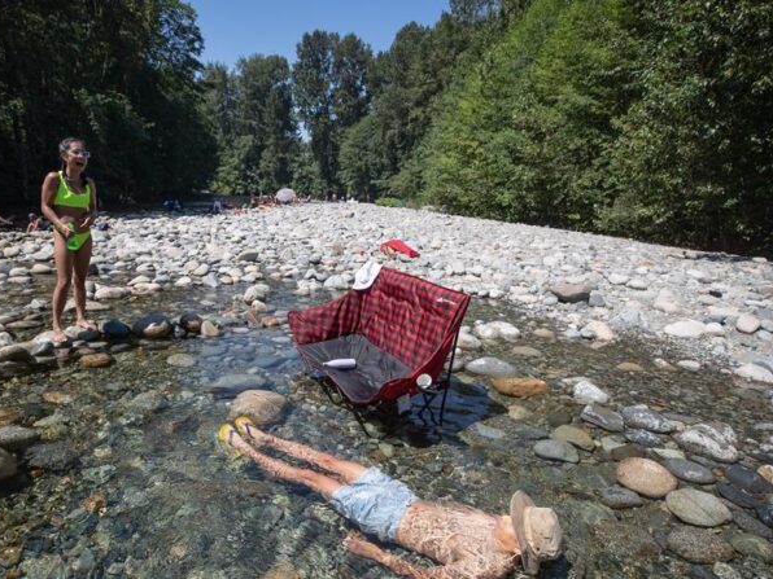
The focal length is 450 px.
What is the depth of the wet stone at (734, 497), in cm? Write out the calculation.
Opposite edges: (716, 485), (757, 506)
Real size ≈ 34.1 cm
Apparent size = √((757 - 716)² + (506 - 485)²) = 46 px
Distance from the camera = focal length × real size / apparent size = 450 × 34.1 / 46 = 333.6 cm
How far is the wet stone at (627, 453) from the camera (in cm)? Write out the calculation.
Opposite edges: (608, 457), (645, 451)
Real size ≈ 32.6 cm
Apparent size = √((645 - 608)² + (457 - 451)²) = 37 px
Distance from the camera = focal length × real size / apparent size = 450 × 32.6 / 37 = 396.5 cm
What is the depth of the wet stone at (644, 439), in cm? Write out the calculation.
Opposite edges: (626, 431), (663, 446)
Real size ≈ 36.5 cm
Apparent size = √((663 - 626)² + (446 - 431)²) = 40 px
Distance from the camera = focal length × real size / apparent size = 450 × 36.5 / 40 = 410.6 cm
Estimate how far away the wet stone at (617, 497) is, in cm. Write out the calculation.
Opposite edges: (596, 493), (642, 504)
Real size ≈ 35.0 cm
Apparent size = √((642 - 596)² + (504 - 493)²) = 47 px
Distance from the camera = focal length × real size / apparent size = 450 × 35.0 / 47 = 335.1 cm
